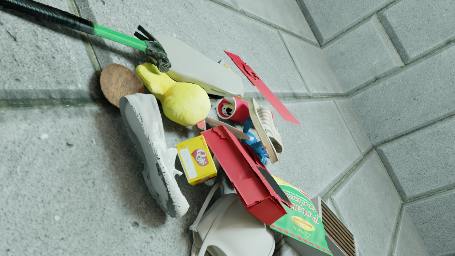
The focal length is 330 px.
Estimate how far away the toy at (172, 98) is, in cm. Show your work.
Opposite edges: (136, 73), (210, 108)
True span parallel to the image plane: about 19.1 cm
Apparent span = sqrt((210 - 136)^2 + (108 - 73)^2) = 82 px
Distance = focal length * true span / apparent span = 330 * 19.1 / 82 = 76.9 cm
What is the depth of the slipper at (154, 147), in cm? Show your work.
Opposite edges: (135, 93), (179, 217)
True span parallel to the image plane: about 24.9 cm
Apparent span = sqrt((179 - 135)^2 + (217 - 93)^2) = 132 px
Distance = focal length * true span / apparent span = 330 * 24.9 / 132 = 62.2 cm
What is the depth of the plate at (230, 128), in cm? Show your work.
Opposite edges: (205, 119), (249, 139)
True span parallel to the image plane: about 12.5 cm
Apparent span = sqrt((249 - 205)^2 + (139 - 119)^2) = 48 px
Distance = focal length * true span / apparent span = 330 * 12.5 / 48 = 85.9 cm
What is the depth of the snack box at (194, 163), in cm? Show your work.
Opposite edges: (188, 139), (204, 182)
True span parallel to the image plane: about 9.6 cm
Apparent span = sqrt((204 - 188)^2 + (182 - 139)^2) = 46 px
Distance = focal length * true span / apparent span = 330 * 9.6 / 46 = 68.9 cm
